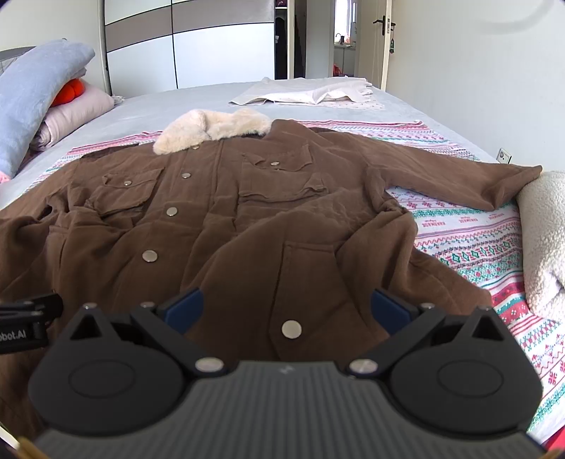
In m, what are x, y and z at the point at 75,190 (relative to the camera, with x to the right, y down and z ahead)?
(-0.372, -0.072, 0.349)

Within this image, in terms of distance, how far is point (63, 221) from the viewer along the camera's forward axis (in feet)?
0.749

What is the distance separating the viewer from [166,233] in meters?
0.268

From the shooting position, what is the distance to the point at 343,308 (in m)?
0.189

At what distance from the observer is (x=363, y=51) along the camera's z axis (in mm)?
2068

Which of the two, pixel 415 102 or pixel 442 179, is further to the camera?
pixel 415 102

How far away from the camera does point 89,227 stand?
22.6cm

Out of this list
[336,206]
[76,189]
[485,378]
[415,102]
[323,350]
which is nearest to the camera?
[485,378]

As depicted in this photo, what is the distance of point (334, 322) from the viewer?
18.2 centimetres

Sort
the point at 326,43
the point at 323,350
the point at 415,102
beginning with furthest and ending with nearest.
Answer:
1. the point at 326,43
2. the point at 415,102
3. the point at 323,350

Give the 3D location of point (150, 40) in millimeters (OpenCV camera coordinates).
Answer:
(-1211, -1694, 1642)

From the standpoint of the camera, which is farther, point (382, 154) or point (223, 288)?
point (382, 154)

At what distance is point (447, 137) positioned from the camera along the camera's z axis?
1.996 ft

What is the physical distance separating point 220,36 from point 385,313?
238.3 centimetres

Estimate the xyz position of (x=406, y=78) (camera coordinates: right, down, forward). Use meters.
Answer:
(0.909, -1.160, 1.604)

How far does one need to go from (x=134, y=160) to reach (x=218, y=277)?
379 mm

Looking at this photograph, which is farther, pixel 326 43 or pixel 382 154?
pixel 326 43

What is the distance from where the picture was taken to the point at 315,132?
458 millimetres

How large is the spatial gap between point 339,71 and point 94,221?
14.170 ft

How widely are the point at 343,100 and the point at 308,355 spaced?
93.8 centimetres

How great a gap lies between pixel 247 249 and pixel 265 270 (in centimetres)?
2.4

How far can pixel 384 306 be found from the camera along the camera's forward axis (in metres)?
0.112

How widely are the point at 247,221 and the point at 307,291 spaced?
127 mm
